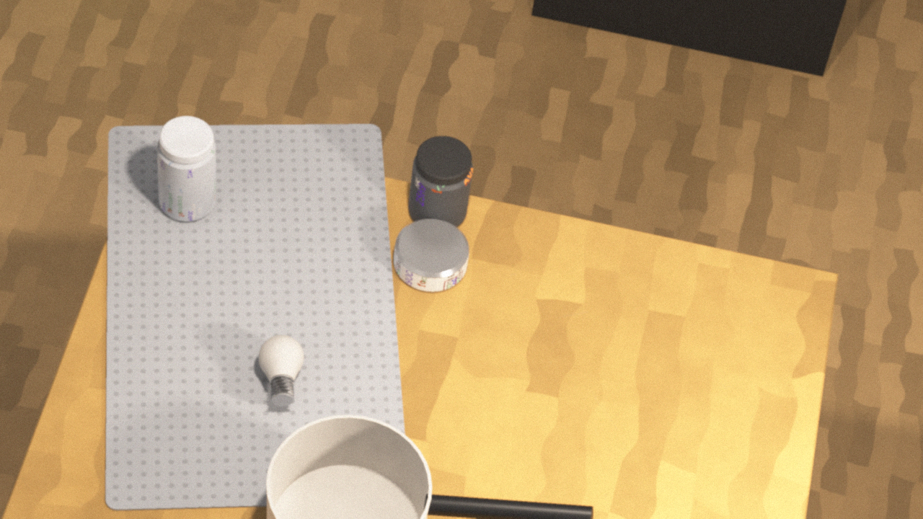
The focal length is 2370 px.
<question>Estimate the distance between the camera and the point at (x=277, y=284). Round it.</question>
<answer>9 ft</answer>
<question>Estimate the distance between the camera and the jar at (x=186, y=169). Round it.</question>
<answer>9 ft</answer>
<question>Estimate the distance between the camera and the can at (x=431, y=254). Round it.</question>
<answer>9 ft</answer>
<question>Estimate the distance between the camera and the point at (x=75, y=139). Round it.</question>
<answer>12 ft</answer>
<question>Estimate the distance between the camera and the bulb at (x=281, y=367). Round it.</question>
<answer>8 ft</answer>
